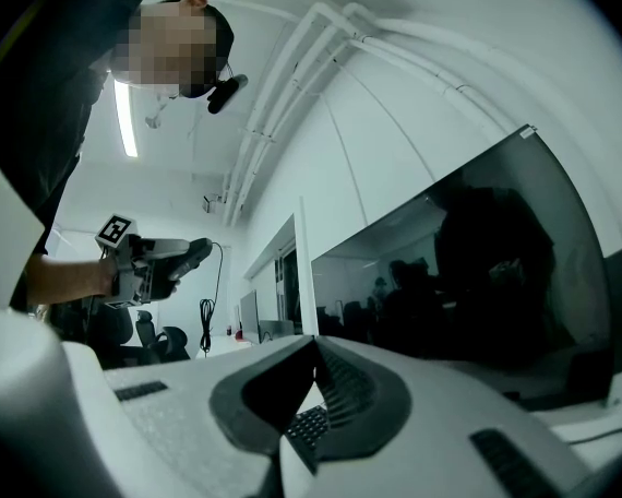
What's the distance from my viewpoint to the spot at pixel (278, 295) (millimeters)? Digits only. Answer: 1770
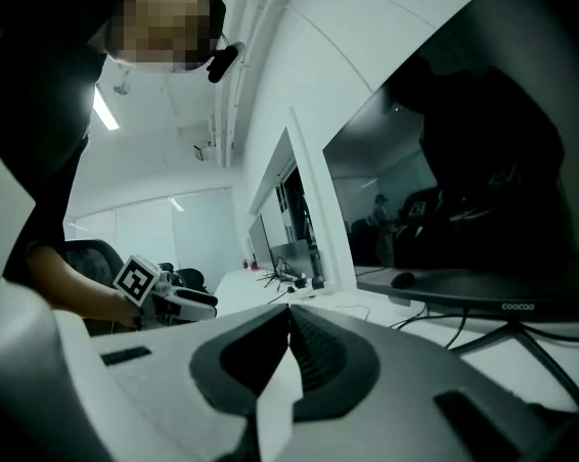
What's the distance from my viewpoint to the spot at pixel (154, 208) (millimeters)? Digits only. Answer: 2251
